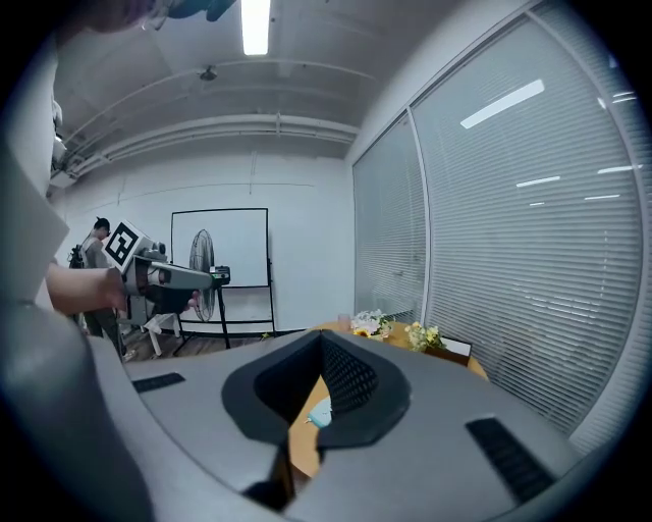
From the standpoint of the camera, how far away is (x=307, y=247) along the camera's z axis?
2063mm

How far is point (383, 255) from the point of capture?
1.443m

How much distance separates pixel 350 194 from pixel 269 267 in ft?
4.771

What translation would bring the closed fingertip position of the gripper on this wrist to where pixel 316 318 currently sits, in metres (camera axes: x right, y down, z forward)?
(-0.112, 0.836, 2.017)

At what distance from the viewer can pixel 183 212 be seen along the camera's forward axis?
1.449 meters

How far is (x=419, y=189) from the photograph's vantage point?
0.958 meters

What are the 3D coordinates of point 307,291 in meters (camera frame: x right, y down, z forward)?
(-0.240, 0.473, 2.084)

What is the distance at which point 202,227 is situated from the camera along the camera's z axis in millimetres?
1527

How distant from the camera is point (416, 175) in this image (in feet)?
3.172

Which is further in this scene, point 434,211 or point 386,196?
point 386,196

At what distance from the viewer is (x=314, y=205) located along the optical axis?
2062 mm

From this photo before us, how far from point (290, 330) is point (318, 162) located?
2.469 meters

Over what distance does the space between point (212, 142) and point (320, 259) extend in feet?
8.024

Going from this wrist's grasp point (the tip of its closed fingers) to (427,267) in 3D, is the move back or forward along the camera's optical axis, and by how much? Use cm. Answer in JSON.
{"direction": "forward", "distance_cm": 81.7}

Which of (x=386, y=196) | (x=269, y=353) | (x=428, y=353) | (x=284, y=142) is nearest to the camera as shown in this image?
(x=269, y=353)

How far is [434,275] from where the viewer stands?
2.921 feet

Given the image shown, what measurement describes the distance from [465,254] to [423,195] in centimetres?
49.3

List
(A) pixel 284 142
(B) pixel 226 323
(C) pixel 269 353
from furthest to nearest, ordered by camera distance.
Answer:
(A) pixel 284 142 > (B) pixel 226 323 > (C) pixel 269 353

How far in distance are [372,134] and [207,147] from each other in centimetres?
232.9

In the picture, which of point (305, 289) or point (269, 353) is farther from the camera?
point (305, 289)

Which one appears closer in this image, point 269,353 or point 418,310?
point 269,353

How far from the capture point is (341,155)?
2.129 meters

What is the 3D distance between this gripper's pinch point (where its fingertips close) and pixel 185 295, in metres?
0.237

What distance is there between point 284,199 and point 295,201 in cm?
15.4

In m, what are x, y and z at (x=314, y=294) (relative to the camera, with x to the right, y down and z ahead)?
(-0.143, 0.520, 2.104)

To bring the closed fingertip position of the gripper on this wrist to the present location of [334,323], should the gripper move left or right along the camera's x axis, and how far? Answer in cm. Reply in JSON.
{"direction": "right", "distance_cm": 7.9}

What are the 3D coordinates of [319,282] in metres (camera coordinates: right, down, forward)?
(-0.072, 0.362, 2.110)
